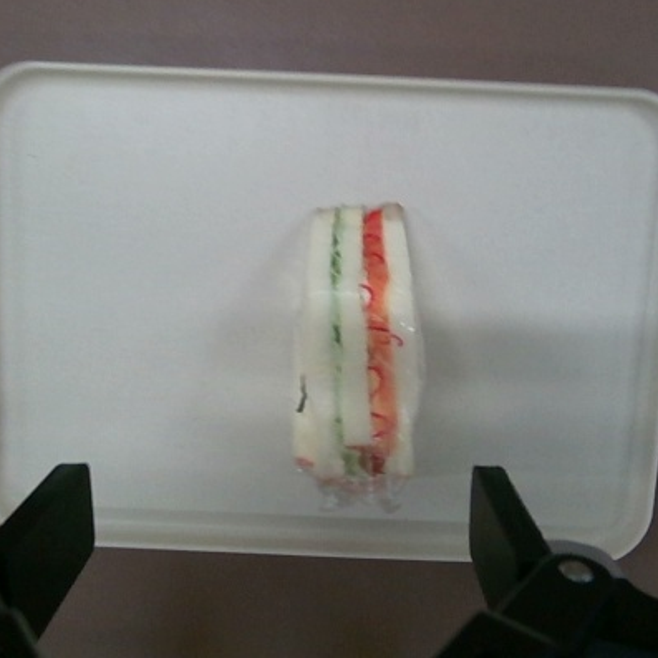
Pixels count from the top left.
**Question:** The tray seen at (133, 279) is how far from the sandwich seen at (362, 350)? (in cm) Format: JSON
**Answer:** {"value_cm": 14.2}

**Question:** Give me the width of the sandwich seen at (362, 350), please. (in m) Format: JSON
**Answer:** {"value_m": 0.060}

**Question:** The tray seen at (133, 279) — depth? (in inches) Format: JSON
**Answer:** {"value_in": 13.9}

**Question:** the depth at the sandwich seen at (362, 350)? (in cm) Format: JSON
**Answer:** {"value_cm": 28.7}

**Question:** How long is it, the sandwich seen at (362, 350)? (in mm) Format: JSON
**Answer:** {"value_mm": 139}

